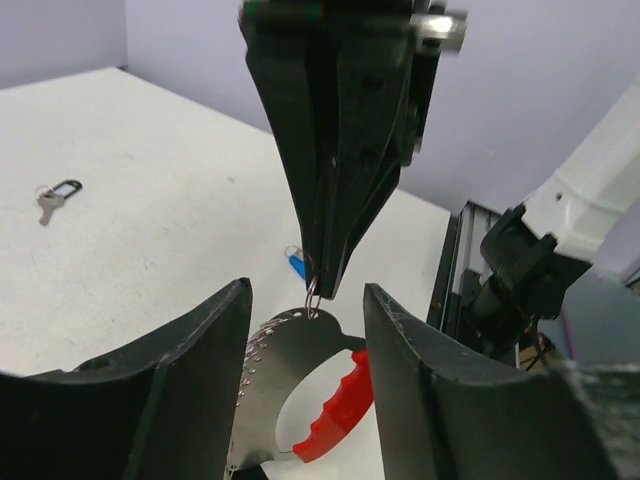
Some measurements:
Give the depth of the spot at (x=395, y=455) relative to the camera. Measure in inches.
3.5
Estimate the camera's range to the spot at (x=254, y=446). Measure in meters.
0.260
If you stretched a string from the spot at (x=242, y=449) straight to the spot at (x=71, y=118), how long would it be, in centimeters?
55.8
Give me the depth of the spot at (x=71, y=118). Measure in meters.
0.581
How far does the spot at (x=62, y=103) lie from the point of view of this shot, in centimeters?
60.7
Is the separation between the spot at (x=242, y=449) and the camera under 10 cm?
Nope
